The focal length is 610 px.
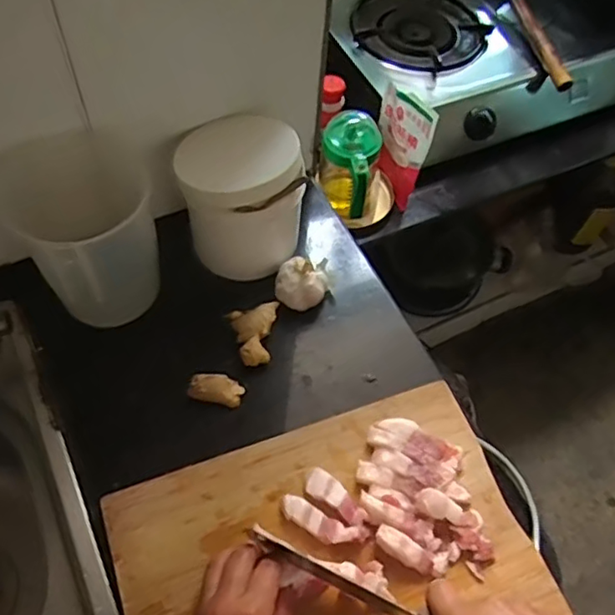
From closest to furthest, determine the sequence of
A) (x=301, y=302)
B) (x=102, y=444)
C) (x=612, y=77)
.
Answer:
(x=102, y=444)
(x=301, y=302)
(x=612, y=77)

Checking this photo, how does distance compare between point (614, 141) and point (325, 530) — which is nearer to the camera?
point (325, 530)

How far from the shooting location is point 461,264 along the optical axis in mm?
1466

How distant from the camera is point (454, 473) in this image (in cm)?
55.3

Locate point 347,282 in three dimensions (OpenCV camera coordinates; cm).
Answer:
(4.4, -2.8, 67.1)

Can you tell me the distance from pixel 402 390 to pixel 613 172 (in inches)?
38.87

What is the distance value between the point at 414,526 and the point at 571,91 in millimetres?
815

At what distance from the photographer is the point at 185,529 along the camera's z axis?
0.517m

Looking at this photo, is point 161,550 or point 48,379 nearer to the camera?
point 161,550

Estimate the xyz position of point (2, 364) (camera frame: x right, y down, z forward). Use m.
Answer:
(-0.296, 0.056, 0.591)

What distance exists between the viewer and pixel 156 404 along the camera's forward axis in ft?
1.957

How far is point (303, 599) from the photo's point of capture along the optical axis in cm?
48.8

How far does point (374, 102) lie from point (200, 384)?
55.6 cm

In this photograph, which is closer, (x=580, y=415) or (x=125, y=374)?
(x=125, y=374)

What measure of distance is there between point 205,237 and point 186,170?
0.081 metres

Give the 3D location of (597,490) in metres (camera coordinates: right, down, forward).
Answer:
(0.664, 0.419, 1.395)

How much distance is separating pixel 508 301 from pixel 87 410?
1107 mm

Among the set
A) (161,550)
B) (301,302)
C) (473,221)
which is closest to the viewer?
(161,550)

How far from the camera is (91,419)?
58.0 centimetres

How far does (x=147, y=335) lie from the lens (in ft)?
2.077

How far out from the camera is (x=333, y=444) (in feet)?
1.862

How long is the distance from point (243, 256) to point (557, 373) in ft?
3.852

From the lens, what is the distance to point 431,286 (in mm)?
1411
